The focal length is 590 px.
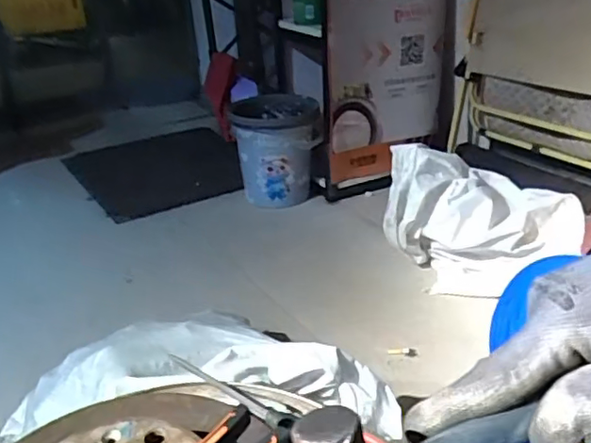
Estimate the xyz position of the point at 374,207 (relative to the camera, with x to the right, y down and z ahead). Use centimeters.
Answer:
(23.1, -4.0, 171.5)

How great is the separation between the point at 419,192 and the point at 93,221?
33.90 inches

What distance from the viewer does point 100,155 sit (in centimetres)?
185.1

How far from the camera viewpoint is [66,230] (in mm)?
1518

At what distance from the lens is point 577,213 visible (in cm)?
123.5

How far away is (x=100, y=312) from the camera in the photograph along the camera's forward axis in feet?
4.219

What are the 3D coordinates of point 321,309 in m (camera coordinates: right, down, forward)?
(0.055, 0.184, 1.231)

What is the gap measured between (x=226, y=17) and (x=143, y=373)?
152.6 cm

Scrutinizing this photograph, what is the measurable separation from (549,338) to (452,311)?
102.1cm

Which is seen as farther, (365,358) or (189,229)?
(189,229)

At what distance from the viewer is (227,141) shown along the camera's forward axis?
6.757ft

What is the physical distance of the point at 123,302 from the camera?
4.297 feet

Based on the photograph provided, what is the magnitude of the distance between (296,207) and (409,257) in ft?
1.417

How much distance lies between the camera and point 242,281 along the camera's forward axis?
129.0cm

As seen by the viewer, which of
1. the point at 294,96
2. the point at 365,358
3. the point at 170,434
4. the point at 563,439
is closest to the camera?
the point at 563,439

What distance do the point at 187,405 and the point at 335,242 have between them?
1.050 meters

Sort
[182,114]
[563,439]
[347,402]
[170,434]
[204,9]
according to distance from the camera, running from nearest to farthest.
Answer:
1. [563,439]
2. [170,434]
3. [347,402]
4. [204,9]
5. [182,114]

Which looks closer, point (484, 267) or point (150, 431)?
point (150, 431)

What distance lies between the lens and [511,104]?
1532 millimetres

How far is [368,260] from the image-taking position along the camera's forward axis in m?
1.418

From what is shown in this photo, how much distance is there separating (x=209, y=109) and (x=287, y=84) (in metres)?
0.663

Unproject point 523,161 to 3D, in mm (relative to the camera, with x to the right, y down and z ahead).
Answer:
(619, -162, 1586)

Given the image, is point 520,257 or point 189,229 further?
point 189,229
